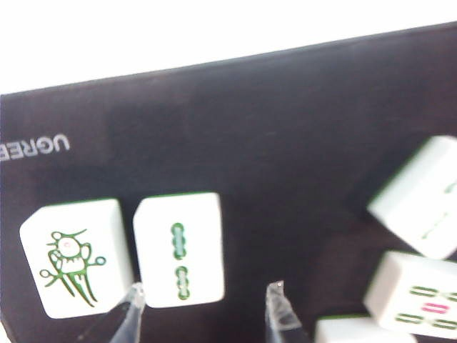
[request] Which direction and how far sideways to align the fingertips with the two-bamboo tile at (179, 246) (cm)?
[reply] 1.3 centimeters to the left
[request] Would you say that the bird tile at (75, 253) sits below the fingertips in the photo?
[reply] no
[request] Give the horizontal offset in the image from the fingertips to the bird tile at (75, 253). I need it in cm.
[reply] 5.3 centimeters to the left
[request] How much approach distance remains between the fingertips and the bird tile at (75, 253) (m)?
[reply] 0.030 meters
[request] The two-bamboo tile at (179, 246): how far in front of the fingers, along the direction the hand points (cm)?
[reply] 3.4 centimeters
